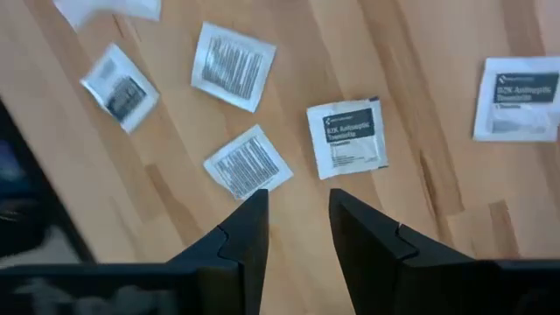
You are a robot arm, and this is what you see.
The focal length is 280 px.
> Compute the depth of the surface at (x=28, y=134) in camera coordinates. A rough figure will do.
25 cm
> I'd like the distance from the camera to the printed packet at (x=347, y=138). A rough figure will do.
22 cm
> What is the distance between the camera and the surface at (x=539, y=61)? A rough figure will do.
19 cm
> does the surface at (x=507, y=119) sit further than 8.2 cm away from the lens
Yes
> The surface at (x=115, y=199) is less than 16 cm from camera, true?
No
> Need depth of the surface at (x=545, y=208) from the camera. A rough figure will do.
21 cm
